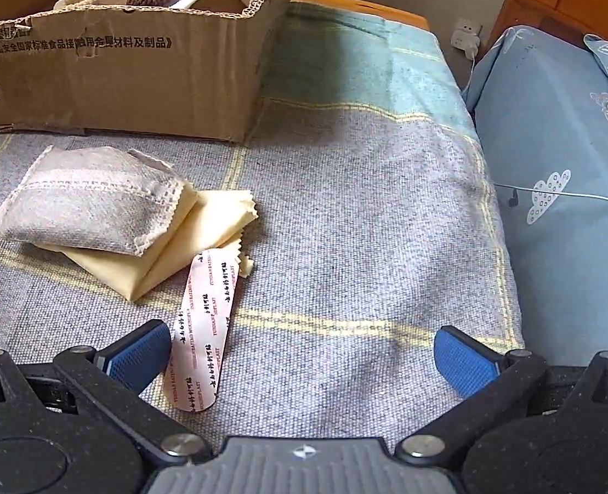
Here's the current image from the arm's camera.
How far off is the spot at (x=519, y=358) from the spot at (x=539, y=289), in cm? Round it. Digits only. 61
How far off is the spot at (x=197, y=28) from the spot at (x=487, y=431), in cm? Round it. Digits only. 18
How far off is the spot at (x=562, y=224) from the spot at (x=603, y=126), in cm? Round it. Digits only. 24
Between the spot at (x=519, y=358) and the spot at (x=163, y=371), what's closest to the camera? spot at (x=519, y=358)
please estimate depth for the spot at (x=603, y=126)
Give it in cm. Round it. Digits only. 60
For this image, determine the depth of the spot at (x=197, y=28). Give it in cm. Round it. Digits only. 16
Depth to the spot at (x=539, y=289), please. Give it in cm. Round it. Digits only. 60
